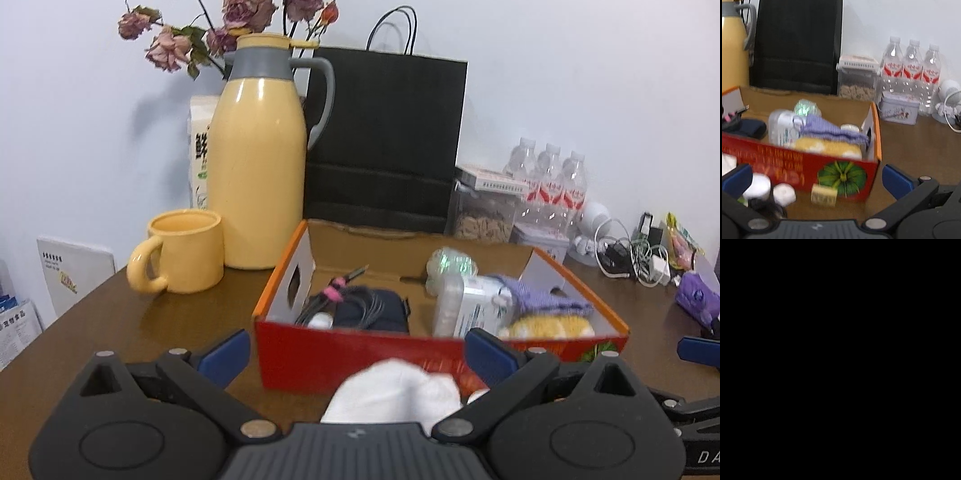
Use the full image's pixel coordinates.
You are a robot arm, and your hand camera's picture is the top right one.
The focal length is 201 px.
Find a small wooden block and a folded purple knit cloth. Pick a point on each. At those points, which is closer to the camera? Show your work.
Small wooden block: at (825, 195), depth ≈ 23.2 cm
Folded purple knit cloth: at (831, 129), depth ≈ 27.3 cm
Comparison: 23.2 < 27.3
Closer: small wooden block
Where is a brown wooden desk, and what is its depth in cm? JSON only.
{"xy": [938, 147], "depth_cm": 39.0}
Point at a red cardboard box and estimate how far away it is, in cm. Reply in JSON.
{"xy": [791, 160], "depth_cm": 23.6}
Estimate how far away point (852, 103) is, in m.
0.424
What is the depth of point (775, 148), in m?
0.233
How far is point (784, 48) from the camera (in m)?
0.556
